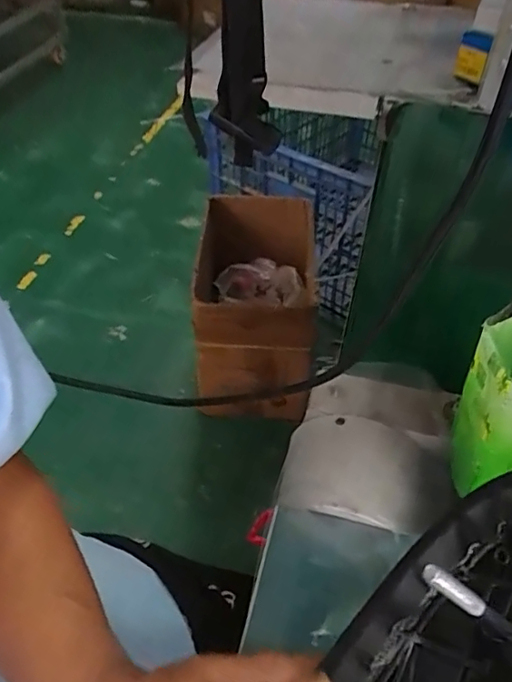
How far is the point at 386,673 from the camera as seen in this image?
0.180 metres

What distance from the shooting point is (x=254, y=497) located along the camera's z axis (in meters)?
1.163

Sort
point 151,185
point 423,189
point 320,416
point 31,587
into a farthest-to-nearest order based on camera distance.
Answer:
point 151,185 → point 423,189 → point 320,416 → point 31,587

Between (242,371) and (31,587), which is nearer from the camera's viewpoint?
(31,587)

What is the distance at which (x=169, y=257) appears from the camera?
1.837 metres

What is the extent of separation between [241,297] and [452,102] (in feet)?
2.121

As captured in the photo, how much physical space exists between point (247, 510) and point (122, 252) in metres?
1.046

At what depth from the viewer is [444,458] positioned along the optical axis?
13.86 inches

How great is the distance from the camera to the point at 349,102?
0.758 meters

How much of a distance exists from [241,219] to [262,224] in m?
0.069

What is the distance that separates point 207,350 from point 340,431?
0.820 metres

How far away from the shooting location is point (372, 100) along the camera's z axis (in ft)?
2.407

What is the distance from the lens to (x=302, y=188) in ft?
4.585

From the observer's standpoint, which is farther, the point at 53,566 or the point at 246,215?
the point at 246,215

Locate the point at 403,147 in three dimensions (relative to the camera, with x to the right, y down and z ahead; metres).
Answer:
(0.245, -0.322, 0.862)

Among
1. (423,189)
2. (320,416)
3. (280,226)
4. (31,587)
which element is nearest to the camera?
(31,587)

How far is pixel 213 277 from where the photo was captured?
4.351ft

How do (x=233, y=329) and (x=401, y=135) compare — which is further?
(x=233, y=329)

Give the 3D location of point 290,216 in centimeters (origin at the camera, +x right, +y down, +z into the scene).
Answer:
(8.2, -30.2, 125.7)

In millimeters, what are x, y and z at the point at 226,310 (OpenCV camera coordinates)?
(-58, -60, 1026)

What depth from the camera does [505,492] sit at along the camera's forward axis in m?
0.196

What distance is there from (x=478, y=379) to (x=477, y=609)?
13.6cm

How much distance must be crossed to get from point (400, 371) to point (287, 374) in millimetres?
753
